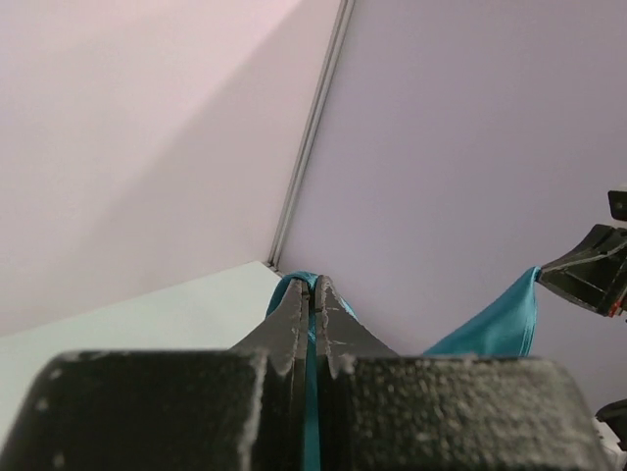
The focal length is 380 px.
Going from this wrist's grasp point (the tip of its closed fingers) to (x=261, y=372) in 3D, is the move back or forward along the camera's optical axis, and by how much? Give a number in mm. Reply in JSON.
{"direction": "back", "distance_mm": 112}

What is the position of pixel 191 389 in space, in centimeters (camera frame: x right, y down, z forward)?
(-1.0, 1.3, 3.1)

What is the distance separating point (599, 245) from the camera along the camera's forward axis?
0.430 m

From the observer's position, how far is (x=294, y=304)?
110 millimetres

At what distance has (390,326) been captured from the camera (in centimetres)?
105.4

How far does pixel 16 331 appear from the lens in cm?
71.3

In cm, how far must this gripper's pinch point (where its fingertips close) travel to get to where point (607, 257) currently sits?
42.9

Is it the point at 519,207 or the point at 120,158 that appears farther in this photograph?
the point at 519,207

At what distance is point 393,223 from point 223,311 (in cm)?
49.3

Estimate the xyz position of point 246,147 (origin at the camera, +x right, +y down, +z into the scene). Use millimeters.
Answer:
(-170, -213, 955)

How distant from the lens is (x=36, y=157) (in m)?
0.602

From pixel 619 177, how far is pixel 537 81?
24.5 cm

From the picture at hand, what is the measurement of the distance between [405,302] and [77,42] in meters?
0.886

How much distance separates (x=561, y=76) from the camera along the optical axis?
74.5cm

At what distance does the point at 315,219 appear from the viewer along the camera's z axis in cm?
116.0

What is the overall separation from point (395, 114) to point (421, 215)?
263 mm

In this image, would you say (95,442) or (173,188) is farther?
(173,188)

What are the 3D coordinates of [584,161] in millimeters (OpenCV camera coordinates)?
(537, -140, 744)

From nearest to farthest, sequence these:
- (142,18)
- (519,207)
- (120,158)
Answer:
1. (142,18)
2. (120,158)
3. (519,207)

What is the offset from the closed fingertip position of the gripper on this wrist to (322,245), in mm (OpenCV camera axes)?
(28, 21, 1011)

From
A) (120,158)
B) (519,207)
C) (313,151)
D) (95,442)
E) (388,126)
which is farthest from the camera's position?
(313,151)

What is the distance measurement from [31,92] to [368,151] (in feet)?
2.384

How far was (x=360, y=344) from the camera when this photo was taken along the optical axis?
0.081 m

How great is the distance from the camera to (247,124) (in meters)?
0.920

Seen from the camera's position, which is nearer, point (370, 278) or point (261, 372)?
point (261, 372)

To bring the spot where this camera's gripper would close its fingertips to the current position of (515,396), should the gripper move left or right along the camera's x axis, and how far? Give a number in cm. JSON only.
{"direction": "right", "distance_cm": 1.8}

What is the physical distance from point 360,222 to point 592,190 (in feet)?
1.761
